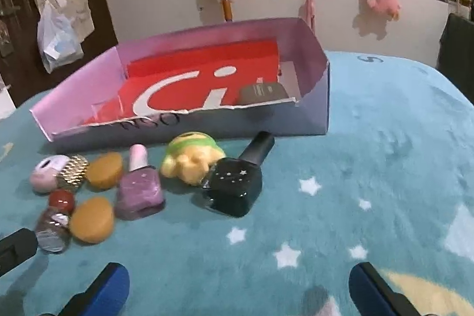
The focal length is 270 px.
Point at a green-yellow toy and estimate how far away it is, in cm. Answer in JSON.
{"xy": [192, 158], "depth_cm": 17.9}
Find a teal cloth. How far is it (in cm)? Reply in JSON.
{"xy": [390, 156], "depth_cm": 19.4}
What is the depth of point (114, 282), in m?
0.092
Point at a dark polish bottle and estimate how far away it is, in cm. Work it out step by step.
Position in the image: (235, 185)
Edge pixels: (221, 159), (262, 184)
Span in pixels = sqrt((262 - 221)^2 + (184 - 159)^2) = 48 px
Physical span ≈ 3.3 cm
Depth = focal length * physical span / span in pixels = 270 * 3.3 / 48 = 18.6 cm
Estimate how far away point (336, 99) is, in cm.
27.0
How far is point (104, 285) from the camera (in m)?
0.086
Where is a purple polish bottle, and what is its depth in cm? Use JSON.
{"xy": [140, 191], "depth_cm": 18.0}
